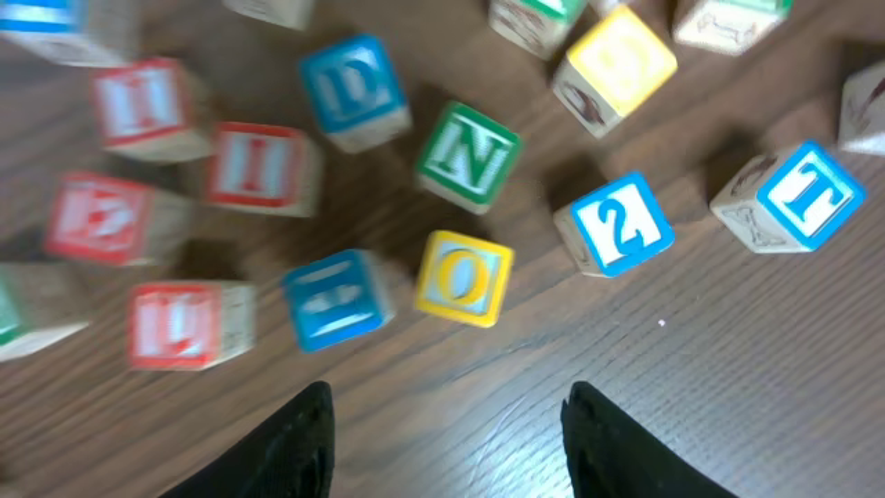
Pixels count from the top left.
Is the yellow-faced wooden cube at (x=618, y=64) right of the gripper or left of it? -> Right
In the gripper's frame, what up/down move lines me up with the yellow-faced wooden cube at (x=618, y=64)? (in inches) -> Up: 2.4 inches
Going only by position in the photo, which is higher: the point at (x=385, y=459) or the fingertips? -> The fingertips
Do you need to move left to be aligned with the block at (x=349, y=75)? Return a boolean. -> True
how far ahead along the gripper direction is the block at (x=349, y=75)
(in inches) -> About 4.1 inches
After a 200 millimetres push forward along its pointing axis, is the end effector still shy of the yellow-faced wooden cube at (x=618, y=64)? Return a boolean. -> False
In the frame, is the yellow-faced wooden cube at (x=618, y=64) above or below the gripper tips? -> Above
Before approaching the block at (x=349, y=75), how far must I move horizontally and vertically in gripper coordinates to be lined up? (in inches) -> Left: 1.4 inches; up: 2.3 inches
